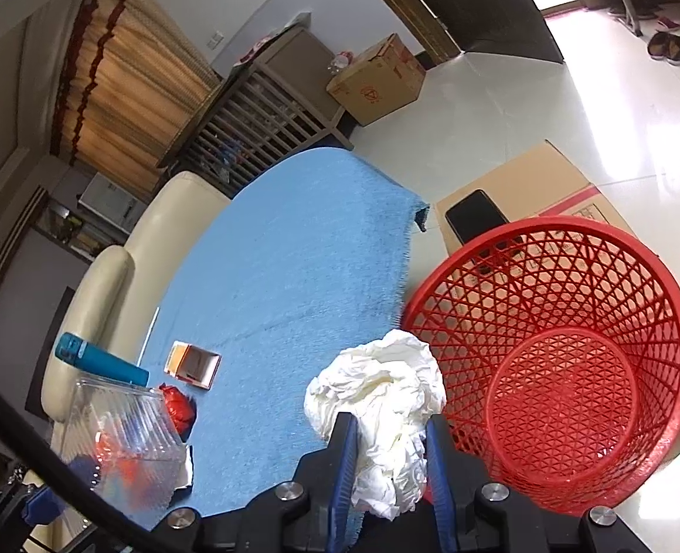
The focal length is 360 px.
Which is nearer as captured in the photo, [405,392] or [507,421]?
[405,392]

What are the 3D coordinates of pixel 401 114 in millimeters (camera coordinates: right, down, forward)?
(339, -995, 2021)

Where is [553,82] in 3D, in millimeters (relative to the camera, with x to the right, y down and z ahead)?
(885, -905, 1224)

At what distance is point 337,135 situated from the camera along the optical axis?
2.16 meters

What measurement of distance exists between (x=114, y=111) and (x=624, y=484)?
4.36m

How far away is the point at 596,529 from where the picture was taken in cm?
4.7

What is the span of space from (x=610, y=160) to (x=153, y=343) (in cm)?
139.1

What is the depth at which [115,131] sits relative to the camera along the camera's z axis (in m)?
3.28

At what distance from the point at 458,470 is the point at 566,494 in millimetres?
239

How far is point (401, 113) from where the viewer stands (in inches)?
79.96

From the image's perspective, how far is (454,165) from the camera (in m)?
1.39

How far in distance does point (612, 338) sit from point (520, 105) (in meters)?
1.40

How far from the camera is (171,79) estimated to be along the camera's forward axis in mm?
2667

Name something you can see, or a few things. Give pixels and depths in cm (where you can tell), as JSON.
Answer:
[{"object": "black phone", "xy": [475, 219], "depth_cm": 49.9}, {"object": "blue-clothed table", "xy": [293, 278], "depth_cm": 40.1}, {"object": "cream sofa", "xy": [105, 289], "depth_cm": 86.5}, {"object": "clear container", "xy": [116, 430]}, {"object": "cardboard box", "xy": [527, 177], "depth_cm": 47.5}, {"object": "crumpled white paper wad", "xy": [381, 395], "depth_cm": 10.8}]

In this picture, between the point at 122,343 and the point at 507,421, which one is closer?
the point at 507,421

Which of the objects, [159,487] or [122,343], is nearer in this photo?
[159,487]

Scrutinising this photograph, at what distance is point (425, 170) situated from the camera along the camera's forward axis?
1.51m

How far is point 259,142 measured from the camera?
235.7 centimetres
